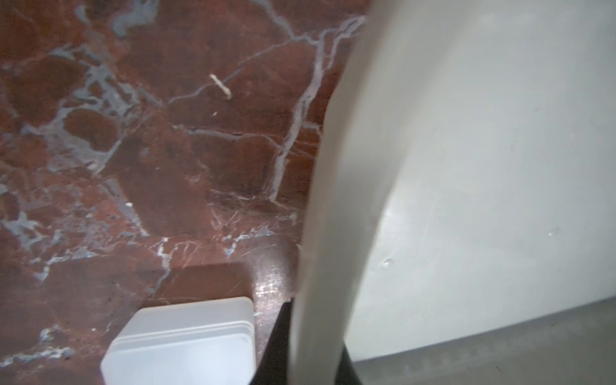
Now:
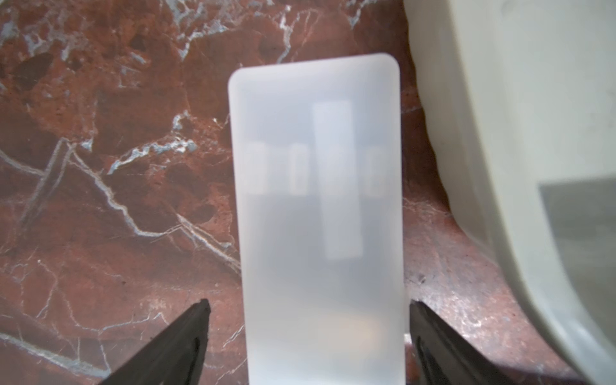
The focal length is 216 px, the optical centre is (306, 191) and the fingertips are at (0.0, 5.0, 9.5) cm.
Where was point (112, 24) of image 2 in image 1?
out of view
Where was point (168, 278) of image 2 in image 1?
out of view
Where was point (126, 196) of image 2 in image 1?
out of view
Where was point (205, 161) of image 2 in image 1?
[88, 361]
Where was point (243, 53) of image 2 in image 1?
[118, 275]
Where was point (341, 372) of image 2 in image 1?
out of view
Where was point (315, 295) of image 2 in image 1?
out of view
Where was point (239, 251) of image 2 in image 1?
out of view
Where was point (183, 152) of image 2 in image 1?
[59, 358]
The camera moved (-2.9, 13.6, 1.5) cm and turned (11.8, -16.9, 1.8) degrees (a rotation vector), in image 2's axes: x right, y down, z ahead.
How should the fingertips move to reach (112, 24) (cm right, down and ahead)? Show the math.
In image 1: out of view, so can't triangulate
Depth ≈ 11.7 cm
Right of the camera ≈ -10.6 cm
Down from the camera ≈ -8.5 cm
Offset = (right, down, depth) - fingertips = (-10.6, -8.5, 11.7) - (0.0, 5.0, 9.5) = (-10.6, -13.5, 2.2) cm
Would the fingertips close on that exact spot? no
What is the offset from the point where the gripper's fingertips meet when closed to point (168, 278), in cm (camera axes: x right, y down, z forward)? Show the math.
In image 1: out of view, so can't triangulate
Depth ≈ 12.3 cm
Right of the camera ≈ -7.9 cm
Down from the camera ≈ 4.6 cm
Offset = (right, down, depth) - fingertips = (-7.9, 4.6, 12.3) - (0.0, 5.0, 9.5) = (-7.9, -0.4, 2.8) cm
Would the fingertips close on that exact spot? no
